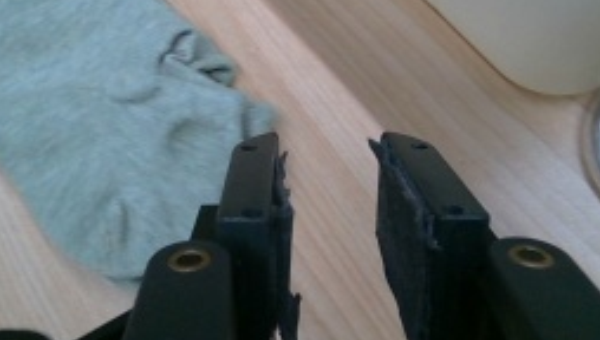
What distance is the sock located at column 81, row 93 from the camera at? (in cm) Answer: Roughly 19.0 cm.
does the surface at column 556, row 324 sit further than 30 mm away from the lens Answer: yes
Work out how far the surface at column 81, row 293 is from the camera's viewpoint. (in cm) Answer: Maybe 17.4 cm.
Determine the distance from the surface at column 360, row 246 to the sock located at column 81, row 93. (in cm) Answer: It comes to 11.7 cm.
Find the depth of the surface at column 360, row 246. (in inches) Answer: The surface at column 360, row 246 sits about 6.6 in away.
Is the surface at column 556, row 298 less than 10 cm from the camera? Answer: yes
